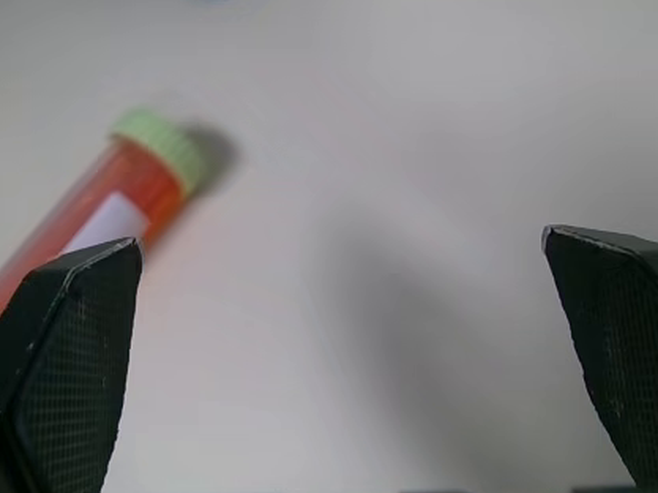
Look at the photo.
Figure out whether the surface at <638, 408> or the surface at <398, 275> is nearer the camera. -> The surface at <638, 408>.
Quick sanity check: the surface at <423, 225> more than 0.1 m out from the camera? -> Yes.
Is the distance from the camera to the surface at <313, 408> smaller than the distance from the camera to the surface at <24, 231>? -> Yes.
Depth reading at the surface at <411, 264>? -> Approximately 0.18 m.
